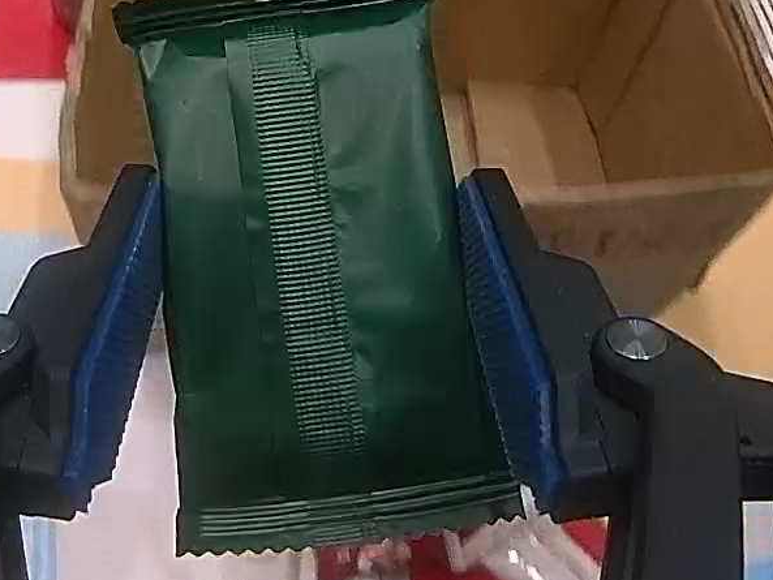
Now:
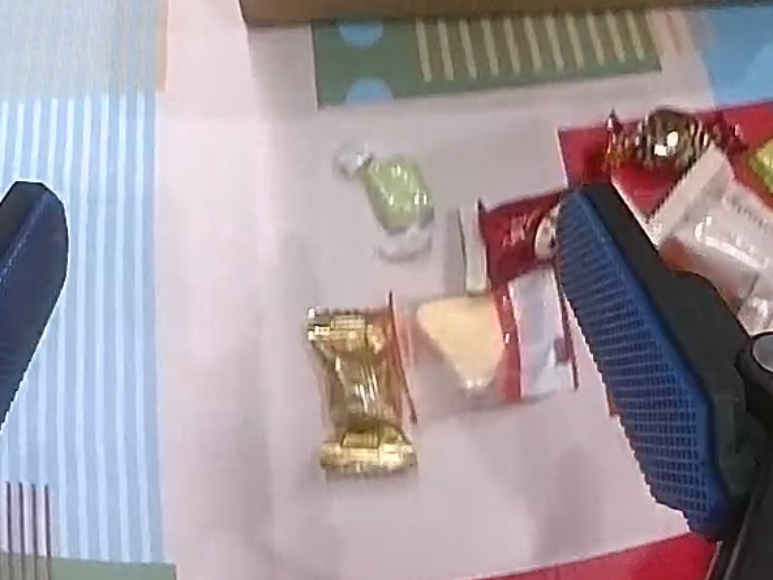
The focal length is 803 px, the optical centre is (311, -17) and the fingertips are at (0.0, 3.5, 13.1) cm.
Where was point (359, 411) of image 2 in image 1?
out of view
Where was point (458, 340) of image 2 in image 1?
out of view
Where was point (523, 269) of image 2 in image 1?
[348, 578]
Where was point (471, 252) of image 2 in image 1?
[305, 567]
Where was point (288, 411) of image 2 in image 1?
out of view
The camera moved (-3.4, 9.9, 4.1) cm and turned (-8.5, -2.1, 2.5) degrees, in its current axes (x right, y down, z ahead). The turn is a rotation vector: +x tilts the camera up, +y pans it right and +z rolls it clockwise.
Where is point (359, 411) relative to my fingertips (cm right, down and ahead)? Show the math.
In image 1: out of view, so can't triangulate
Depth by eye ≈ 21.5 cm
Right of the camera ≈ 1.4 cm
Down from the camera ≈ 12.8 cm
From the fingertips = (right, down, depth) − fingertips = (1.4, 12.8, 21.5) − (0.0, 3.5, 13.1) = (1.4, 9.3, 8.4) cm
Between the fingers? no
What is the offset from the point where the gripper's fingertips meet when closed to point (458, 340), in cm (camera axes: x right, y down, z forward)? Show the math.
In image 1: out of view, so can't triangulate
Depth by eye ≈ 22.8 cm
Right of the camera ≈ 4.5 cm
Down from the camera ≈ 11.0 cm
From the fingertips = (right, down, depth) − fingertips = (4.5, 11.0, 22.8) − (0.0, 3.5, 13.1) = (4.5, 7.5, 9.7) cm
Between the fingers? no
